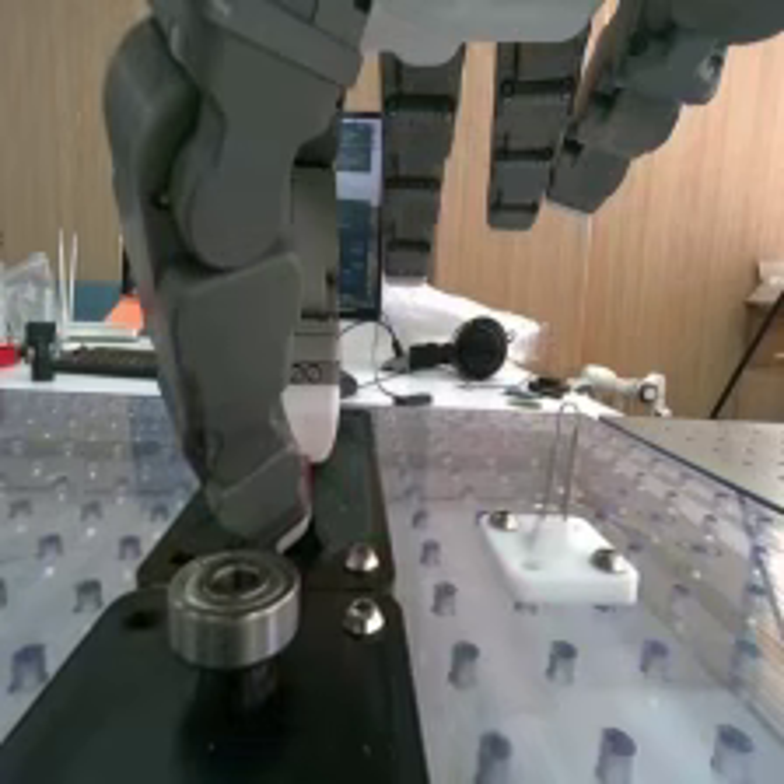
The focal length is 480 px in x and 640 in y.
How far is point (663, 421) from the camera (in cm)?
38.5
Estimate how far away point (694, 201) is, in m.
2.647
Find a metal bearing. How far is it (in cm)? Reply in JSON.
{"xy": [232, 614], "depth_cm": 8.1}
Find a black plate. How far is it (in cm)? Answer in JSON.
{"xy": [120, 701], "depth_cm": 8.5}
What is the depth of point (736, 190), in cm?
266.9
